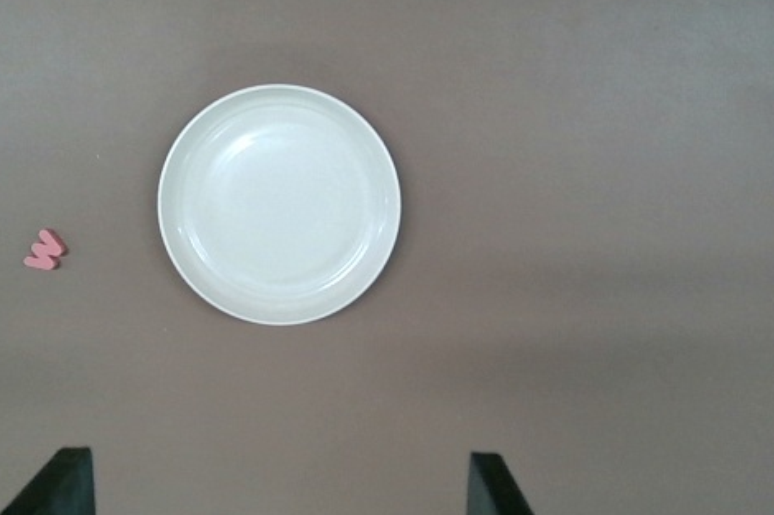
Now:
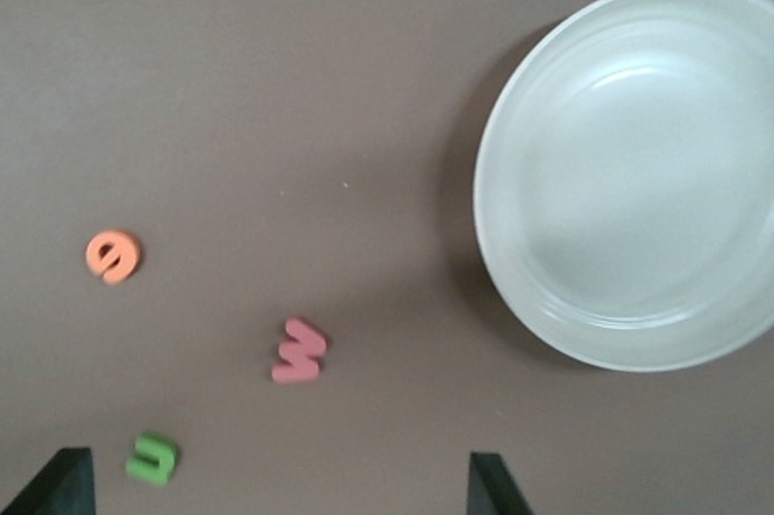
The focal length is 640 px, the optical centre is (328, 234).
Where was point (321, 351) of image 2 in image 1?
[58, 254]
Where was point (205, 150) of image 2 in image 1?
[17, 112]
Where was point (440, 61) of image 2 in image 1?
[169, 98]
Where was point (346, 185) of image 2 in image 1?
[97, 156]
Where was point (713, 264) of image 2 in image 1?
[315, 269]
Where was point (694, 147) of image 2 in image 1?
[314, 191]
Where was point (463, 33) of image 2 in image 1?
[187, 85]
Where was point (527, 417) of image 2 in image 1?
[181, 336]
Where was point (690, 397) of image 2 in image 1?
[290, 353]
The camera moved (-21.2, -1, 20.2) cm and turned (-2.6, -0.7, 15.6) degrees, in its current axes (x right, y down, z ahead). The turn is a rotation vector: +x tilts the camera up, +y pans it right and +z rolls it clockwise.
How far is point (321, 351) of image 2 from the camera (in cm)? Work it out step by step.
Same point in image 1: (58, 254)
Lens distortion: small
Without the rotation = (58, 254) rotated by (2.6, 0.7, -15.6) degrees = (79, 296)
Disparity in x = 79 - 321 = -242 px
Pixels from centre = 79 - 328 = -249 px
Depth = (focal length * move right - pixels from centre * move ahead) / disparity = (640 * (-21.2) - (-249) * 20.2) / (-242) = (-13568 - (-5029.8)) / (-242) = -8538.2 / (-242) = 35.3 cm
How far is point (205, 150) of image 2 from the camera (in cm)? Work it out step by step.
Same point in image 1: (17, 112)
Lens distortion: small
Without the rotation = (17, 112) rotated by (2.6, 0.7, -15.6) degrees = (-1, 170)
Disparity in x = -1 - 205 = -206 px
Pixels from centre = -1 - 328 = -329 px
Depth = (focal length * move right - pixels from centre * move ahead) / disparity = (640 * (-21.2) - (-329) * 20.2) / (-206) = (-13568 - (-6645.8)) / (-206) = -6922.2 / (-206) = 33.6 cm
